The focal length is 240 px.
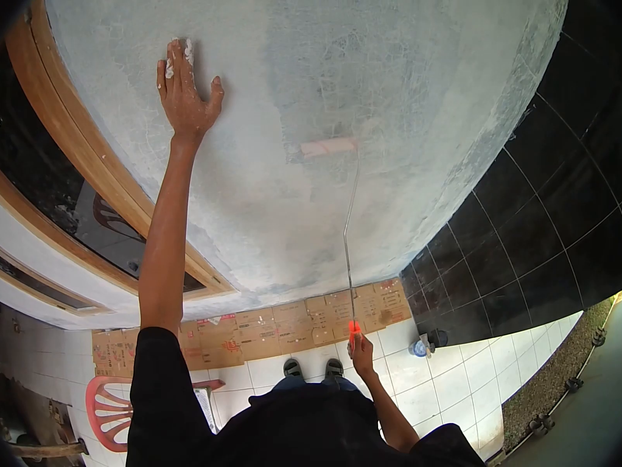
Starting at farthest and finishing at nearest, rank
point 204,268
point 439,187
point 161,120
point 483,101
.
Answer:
point 204,268 → point 439,187 → point 483,101 → point 161,120

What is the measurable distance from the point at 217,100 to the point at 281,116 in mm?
134

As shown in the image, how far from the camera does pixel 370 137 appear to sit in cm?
47.4

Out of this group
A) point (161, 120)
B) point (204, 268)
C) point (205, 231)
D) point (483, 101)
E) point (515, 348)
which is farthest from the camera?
point (515, 348)

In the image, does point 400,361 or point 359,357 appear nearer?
point 359,357

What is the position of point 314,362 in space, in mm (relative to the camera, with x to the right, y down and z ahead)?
(22, 830, 1381)

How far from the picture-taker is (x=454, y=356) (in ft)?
4.496

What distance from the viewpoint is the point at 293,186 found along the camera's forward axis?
56.5cm

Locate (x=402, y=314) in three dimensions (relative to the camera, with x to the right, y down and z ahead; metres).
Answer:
(0.646, 0.569, 1.541)

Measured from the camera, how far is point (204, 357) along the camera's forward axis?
140.5cm

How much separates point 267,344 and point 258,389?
0.320 m

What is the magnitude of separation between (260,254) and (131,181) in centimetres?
52.8

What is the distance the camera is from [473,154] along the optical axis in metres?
0.605

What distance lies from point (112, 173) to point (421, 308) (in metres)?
1.692

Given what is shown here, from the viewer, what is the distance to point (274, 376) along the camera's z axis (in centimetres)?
134.2

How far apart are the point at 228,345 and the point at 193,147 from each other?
148.7 cm

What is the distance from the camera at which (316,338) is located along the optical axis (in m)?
1.474

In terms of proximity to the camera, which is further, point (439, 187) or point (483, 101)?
point (439, 187)

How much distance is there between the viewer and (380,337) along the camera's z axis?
1467 mm

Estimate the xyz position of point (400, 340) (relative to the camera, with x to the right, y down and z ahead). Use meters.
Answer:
(0.620, 0.735, 1.450)

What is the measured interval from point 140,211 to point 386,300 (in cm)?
157.0

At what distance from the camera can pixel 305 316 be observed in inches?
60.54

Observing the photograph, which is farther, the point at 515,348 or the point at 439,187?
the point at 515,348
